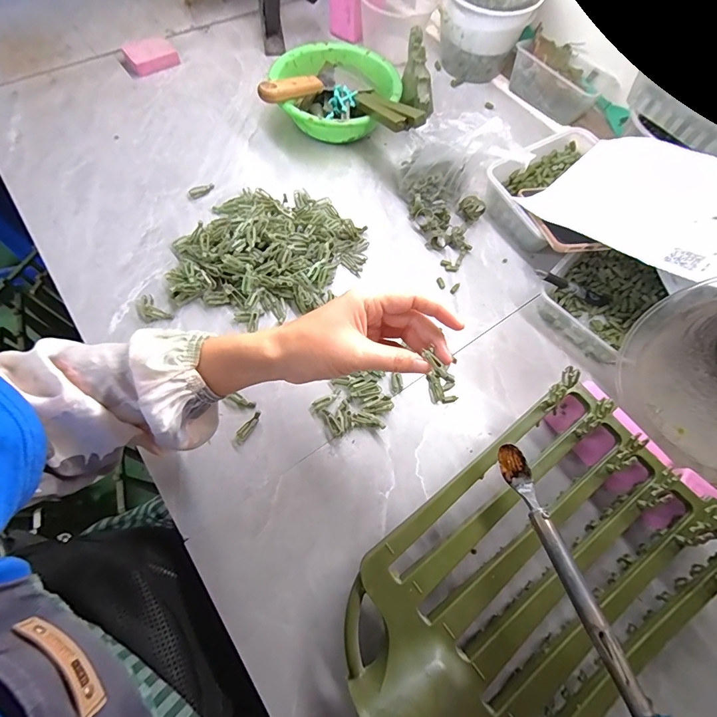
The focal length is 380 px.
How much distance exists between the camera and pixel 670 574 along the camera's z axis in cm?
36.6

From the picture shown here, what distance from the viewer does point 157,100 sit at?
641 millimetres

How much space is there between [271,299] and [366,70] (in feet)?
1.472

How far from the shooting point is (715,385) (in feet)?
1.466

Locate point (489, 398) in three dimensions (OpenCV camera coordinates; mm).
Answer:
(157, 48, 456)

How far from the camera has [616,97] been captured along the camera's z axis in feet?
2.205

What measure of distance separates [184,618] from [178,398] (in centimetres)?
22.3

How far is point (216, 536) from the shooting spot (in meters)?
0.372

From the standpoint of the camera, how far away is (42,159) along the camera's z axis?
1.879ft

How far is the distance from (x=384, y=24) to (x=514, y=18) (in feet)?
0.760

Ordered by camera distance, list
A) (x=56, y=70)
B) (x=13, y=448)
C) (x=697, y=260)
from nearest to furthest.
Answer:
(x=13, y=448)
(x=697, y=260)
(x=56, y=70)

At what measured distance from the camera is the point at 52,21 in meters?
0.700

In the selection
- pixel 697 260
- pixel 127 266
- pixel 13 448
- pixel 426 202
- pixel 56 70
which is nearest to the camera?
pixel 13 448

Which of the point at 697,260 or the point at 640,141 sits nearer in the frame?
the point at 697,260

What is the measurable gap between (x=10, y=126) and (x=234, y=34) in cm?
42.8

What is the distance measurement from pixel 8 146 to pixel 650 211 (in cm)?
91.0

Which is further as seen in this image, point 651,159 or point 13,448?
point 651,159

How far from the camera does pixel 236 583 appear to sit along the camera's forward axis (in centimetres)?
35.8

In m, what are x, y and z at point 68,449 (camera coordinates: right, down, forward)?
(-0.221, 0.070, 0.288)

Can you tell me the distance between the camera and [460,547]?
0.330 meters

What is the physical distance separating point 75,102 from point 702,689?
1.102 m

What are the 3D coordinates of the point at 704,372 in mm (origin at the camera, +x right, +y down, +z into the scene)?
(412, 16, 452)

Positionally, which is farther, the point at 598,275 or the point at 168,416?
the point at 598,275
